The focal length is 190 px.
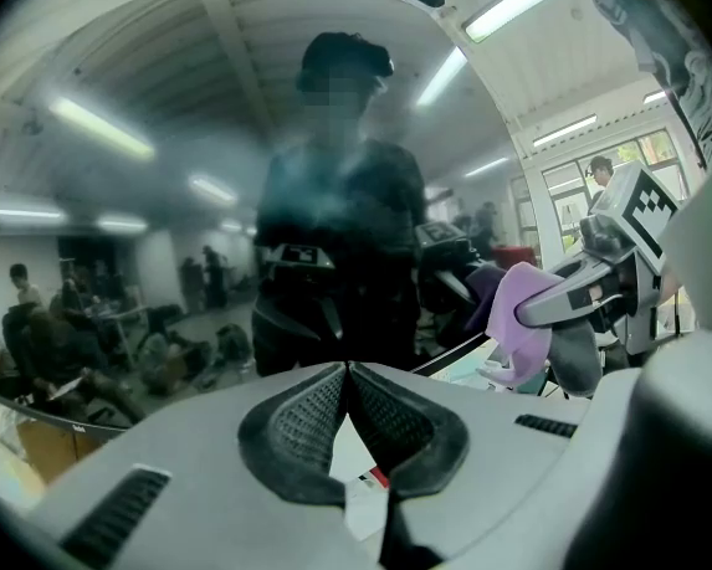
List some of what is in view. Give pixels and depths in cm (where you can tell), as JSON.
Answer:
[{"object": "cloth", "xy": [508, 298], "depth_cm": 16.3}, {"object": "screen", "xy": [136, 204]}]

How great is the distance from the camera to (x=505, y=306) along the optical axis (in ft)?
0.535

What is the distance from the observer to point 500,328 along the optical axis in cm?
16.1

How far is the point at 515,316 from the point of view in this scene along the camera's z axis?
0.161 m

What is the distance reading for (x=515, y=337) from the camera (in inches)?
6.12
